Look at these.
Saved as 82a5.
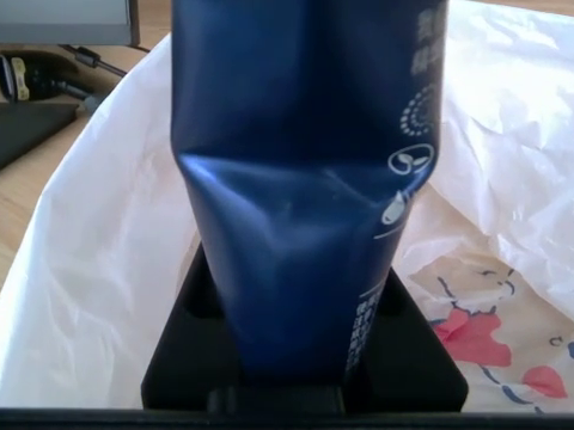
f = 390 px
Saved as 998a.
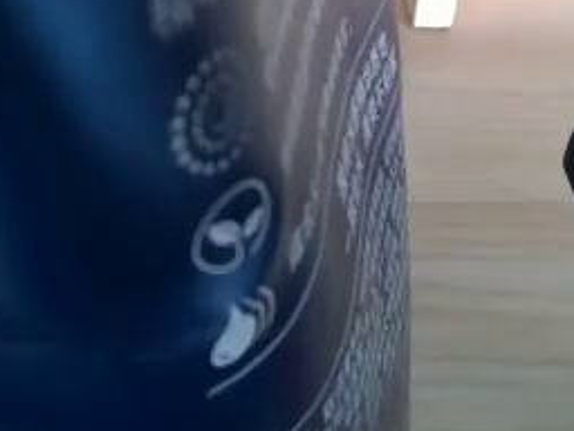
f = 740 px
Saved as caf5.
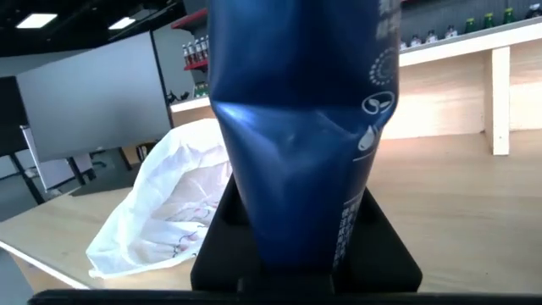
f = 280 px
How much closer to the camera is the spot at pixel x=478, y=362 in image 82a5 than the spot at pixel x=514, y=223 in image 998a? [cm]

5.9 cm

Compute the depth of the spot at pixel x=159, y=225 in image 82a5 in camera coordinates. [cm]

roughly 15.9 cm

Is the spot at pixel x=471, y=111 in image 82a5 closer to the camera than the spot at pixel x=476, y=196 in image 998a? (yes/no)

yes

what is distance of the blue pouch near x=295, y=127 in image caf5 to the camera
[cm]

roughly 5.2 cm

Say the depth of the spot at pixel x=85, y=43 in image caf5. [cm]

roughly 449.6 cm

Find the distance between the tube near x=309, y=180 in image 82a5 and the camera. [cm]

roughly 5.3 cm

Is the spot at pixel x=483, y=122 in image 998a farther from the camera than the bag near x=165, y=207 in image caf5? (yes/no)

no

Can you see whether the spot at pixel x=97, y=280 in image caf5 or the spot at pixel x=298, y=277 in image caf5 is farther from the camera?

the spot at pixel x=97, y=280 in image caf5

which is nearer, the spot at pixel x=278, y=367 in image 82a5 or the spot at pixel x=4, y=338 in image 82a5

the spot at pixel x=278, y=367 in image 82a5

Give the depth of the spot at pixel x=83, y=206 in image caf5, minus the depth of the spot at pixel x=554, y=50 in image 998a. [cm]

39.1 cm

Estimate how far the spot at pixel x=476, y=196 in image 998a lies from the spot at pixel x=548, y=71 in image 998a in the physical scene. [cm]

roughly 9.0 cm

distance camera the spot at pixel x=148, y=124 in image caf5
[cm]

roughly 78.2 cm

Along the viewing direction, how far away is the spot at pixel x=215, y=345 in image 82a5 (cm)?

roughly 7.2 cm

